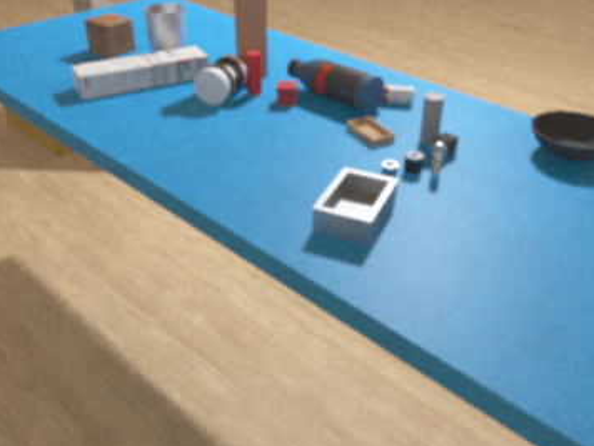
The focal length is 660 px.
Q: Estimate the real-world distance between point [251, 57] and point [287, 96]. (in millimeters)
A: 83 mm
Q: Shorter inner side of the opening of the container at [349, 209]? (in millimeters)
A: 54 mm
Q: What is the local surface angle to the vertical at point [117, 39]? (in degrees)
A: 1°
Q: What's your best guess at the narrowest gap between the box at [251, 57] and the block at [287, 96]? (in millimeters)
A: 31 mm
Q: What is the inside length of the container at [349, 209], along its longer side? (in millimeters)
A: 86 mm
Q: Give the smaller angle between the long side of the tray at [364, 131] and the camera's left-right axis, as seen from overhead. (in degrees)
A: 62°
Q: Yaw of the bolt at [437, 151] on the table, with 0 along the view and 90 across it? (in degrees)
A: 14°
